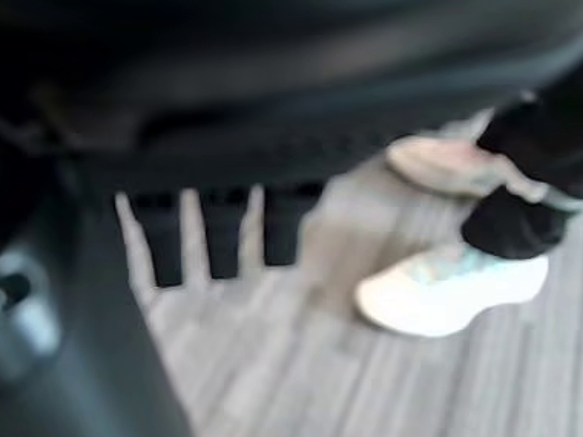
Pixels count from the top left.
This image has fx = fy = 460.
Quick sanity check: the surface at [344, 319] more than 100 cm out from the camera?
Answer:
no
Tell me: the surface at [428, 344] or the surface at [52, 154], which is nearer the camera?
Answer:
the surface at [52, 154]
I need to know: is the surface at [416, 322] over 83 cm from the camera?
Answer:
no
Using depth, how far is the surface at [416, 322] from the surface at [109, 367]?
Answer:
60.9 cm
